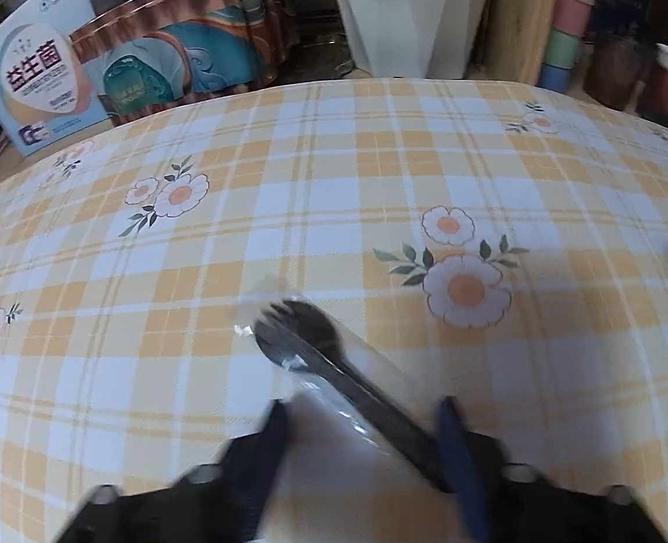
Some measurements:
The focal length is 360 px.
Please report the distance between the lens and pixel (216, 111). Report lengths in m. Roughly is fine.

0.27 meters

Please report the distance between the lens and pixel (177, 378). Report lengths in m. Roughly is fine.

0.14 meters

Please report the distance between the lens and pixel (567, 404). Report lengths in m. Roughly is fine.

0.11 meters

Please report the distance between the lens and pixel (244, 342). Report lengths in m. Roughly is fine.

0.15 meters

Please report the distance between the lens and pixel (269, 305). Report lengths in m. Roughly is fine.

0.15 meters

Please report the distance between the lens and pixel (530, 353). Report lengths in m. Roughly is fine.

0.13 meters

